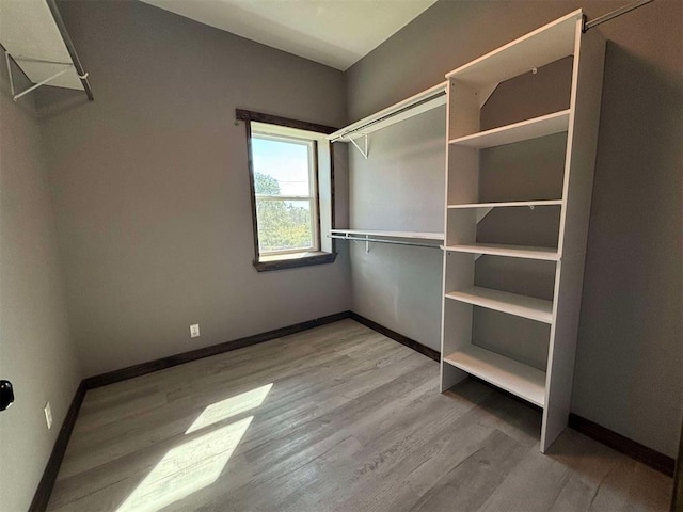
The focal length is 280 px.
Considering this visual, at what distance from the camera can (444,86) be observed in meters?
1.68

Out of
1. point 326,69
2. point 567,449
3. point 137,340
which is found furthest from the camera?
point 326,69

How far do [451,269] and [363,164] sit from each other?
1573 mm

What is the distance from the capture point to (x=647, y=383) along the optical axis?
132 centimetres

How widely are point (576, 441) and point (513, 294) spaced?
82cm

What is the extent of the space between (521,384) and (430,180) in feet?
5.02

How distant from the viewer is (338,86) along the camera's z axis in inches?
116

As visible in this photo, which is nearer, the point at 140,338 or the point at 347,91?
the point at 140,338

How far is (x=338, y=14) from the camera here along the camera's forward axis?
83.1 inches

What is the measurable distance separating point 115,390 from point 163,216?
133 cm

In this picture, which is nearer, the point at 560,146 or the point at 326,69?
the point at 560,146

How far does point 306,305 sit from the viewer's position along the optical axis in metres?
3.01

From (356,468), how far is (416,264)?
1.58m

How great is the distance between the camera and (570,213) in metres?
1.28

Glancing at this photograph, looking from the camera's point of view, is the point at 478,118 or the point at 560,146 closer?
the point at 560,146

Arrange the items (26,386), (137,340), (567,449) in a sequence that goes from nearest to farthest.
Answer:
1. (26,386)
2. (567,449)
3. (137,340)

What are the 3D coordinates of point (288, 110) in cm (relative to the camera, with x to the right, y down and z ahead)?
(-51, -140, 265)

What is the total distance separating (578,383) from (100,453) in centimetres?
264

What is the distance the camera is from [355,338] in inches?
110

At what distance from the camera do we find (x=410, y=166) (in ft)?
7.84

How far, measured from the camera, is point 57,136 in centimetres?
179

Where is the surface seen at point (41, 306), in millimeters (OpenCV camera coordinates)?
(-1585, 267, 1456)

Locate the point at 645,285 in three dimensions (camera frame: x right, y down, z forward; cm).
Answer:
(142, 14, 129)
